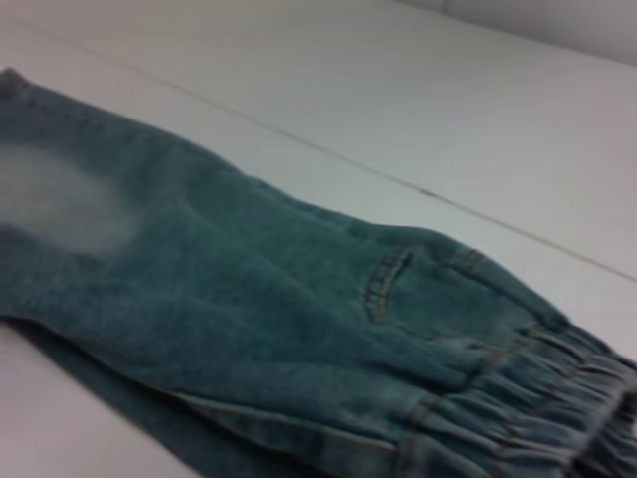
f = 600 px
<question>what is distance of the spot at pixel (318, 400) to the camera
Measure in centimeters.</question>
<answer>22.8</answer>
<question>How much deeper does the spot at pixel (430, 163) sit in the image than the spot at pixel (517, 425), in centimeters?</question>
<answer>29.2</answer>
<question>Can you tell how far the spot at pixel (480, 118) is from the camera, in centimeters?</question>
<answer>61.0</answer>
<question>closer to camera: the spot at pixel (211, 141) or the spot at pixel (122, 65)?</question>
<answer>spot at pixel (211, 141)</answer>
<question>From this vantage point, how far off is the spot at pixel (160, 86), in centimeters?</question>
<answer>58.4</answer>
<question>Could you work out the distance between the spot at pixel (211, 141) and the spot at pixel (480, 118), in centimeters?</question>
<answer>28.1</answer>
